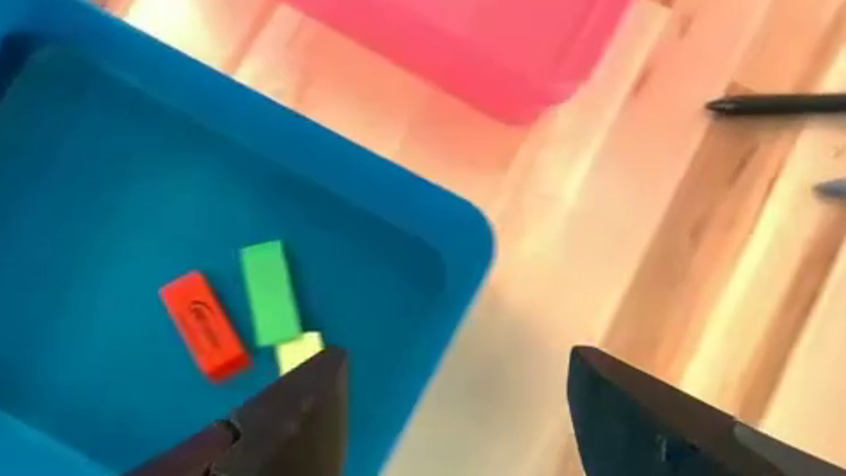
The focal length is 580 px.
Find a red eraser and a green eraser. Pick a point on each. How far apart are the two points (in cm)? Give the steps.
Red eraser: pixel (197, 313), depth: about 26.6 cm
Green eraser: pixel (261, 258), depth: about 27.0 cm
Difference across the image: about 3.8 cm
Depth difference = 27.0 - 26.6 = 0.4 cm
Distance = sqrt(difference across the image^2 + depth difference^2) = sqrt(3.8^2 + 0.4^2) = 3.8 cm
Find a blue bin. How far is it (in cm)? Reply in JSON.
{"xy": [71, 169], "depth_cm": 28.0}
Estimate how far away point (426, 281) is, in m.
0.279
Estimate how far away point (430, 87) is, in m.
0.292
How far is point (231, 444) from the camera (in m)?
0.067
